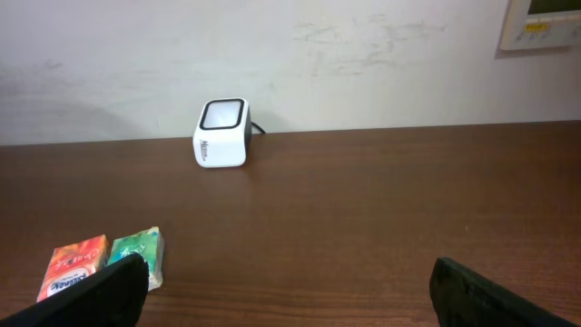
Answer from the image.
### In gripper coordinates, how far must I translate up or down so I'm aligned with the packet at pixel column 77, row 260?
You'd move 0.154 m down.

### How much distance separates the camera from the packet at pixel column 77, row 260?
Around 0.312 m.

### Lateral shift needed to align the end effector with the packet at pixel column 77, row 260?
Estimate: 0.226 m to the left.

